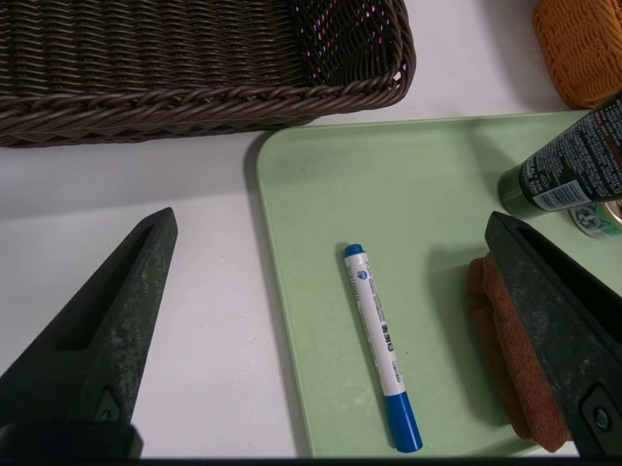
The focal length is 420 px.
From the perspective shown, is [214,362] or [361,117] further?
[361,117]

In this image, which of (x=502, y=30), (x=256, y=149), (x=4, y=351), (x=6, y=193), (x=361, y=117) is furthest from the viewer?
(x=502, y=30)

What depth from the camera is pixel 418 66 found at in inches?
15.39

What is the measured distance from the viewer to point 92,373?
6.8 centimetres

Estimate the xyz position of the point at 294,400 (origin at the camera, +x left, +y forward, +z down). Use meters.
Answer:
(0.011, 0.279, 0.113)

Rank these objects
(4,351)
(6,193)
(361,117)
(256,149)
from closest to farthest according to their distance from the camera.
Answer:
(4,351) < (6,193) < (256,149) < (361,117)

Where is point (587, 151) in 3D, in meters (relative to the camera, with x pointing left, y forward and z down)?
(-0.196, 0.300, -0.058)

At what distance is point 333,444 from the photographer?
27.6 cm

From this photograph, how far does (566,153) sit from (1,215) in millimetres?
392

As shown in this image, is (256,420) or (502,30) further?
(502,30)

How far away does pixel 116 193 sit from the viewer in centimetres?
28.2

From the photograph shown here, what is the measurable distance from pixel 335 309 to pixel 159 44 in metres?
0.236

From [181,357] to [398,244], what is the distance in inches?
7.08

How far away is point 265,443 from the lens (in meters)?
0.266

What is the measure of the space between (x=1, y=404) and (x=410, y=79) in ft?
0.810

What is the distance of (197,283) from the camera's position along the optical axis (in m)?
0.281

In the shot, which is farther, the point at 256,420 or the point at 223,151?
the point at 223,151

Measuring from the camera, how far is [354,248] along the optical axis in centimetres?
30.3

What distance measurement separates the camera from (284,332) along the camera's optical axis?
290 mm

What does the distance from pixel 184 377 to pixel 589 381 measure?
0.235m

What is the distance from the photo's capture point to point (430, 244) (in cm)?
33.9

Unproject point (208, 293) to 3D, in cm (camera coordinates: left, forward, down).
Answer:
(7.0, 28.2, 4.1)

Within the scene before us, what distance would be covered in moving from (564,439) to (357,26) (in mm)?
304
